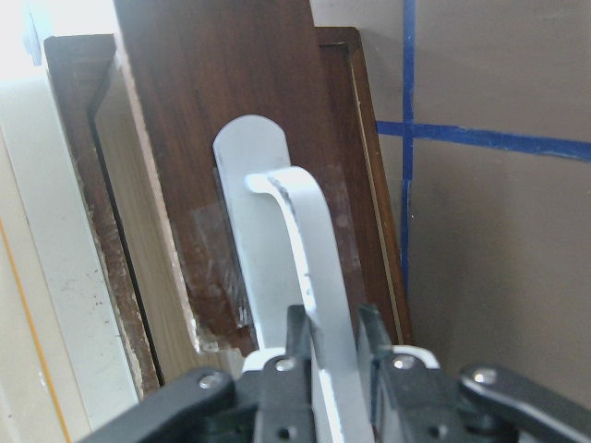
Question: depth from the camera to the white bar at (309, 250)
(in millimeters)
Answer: The distance from the camera to the white bar at (309, 250) is 131 millimeters.

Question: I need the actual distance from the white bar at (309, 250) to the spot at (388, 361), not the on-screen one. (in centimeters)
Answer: The direct distance between the white bar at (309, 250) and the spot at (388, 361) works out to 3.9 centimeters.

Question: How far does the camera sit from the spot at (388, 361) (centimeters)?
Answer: The z-distance from the camera to the spot at (388, 361) is 11.4 centimeters.

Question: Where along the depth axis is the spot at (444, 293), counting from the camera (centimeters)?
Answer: From the viewpoint of this photo, the spot at (444, 293) is 31.3 centimeters away.

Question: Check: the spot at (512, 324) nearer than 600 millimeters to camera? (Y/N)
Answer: Y

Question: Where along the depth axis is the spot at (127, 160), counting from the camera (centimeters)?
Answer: From the lens, the spot at (127, 160) is about 24.0 centimeters away.

